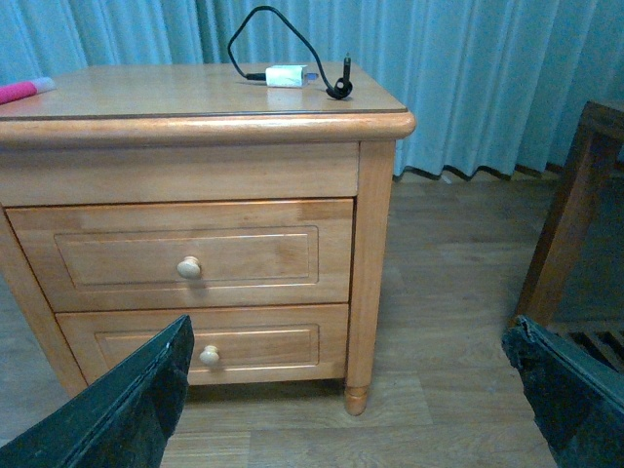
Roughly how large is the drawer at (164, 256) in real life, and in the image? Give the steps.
Actual size ≈ 37.1 cm
Endpoints: (29, 260), (350, 251)
Size in the image = √((350 - 29)² + (260 - 251)²) = 321 px
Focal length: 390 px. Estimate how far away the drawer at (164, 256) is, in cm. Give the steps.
Depth = focal length × actual size / size in the image = 390 × 37.1 / 321 = 45.1 cm
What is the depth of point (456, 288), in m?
0.925
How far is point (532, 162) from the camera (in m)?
1.436
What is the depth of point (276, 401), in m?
0.667
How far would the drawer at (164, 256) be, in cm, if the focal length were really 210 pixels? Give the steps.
Depth = focal length × actual size / size in the image = 210 × 37.1 / 321 = 24.3 cm
